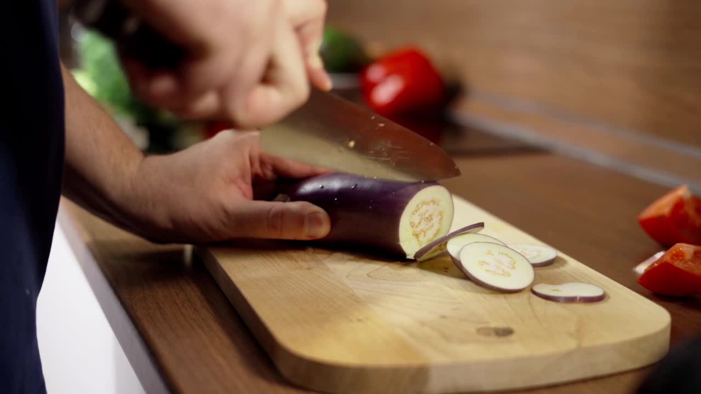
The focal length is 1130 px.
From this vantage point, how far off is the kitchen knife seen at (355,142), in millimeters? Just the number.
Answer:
776
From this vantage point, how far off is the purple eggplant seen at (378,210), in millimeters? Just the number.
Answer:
779
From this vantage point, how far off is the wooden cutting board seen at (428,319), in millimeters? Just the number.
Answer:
671
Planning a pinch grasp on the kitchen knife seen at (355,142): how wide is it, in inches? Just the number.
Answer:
2
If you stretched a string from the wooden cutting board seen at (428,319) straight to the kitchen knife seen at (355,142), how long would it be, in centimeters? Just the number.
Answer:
16
